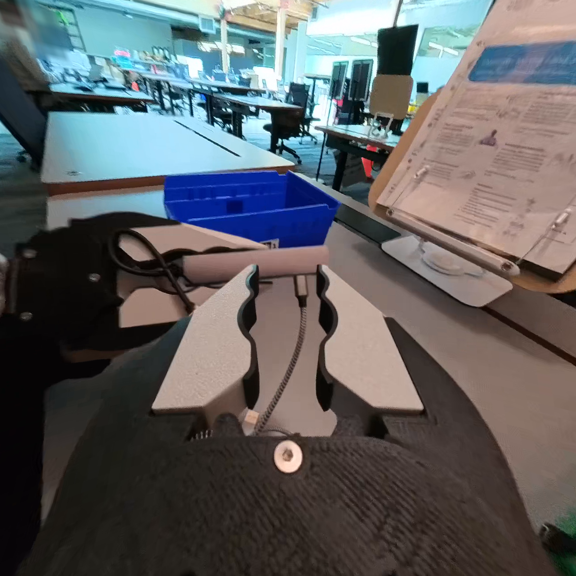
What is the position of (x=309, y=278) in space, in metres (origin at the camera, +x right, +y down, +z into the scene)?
(0.040, -0.018, 0.441)

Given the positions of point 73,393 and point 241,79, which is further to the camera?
point 241,79

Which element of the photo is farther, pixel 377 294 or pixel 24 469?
pixel 377 294

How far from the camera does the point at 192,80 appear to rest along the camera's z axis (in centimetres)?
418.1

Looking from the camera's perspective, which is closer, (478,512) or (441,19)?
(478,512)

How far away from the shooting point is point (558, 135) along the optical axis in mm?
320

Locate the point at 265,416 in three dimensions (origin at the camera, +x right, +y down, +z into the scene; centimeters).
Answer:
(-2.3, 12.7, 23.8)

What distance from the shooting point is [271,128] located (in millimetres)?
3571

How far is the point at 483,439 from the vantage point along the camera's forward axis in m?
0.056

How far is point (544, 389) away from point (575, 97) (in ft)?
1.241

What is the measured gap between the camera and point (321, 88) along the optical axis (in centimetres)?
492.1

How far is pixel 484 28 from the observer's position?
0.384 meters

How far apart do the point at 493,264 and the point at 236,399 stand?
1.351ft

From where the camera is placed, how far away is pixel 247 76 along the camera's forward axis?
409.5cm

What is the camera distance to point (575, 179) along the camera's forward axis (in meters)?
0.308

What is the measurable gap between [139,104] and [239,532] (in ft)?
10.986

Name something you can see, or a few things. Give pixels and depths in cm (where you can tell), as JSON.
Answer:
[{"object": "braided cable", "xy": [292, 365]}, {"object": "blue bin", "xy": [252, 208]}, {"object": "document stand", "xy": [486, 162], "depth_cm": 36.7}]

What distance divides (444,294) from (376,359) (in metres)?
0.450
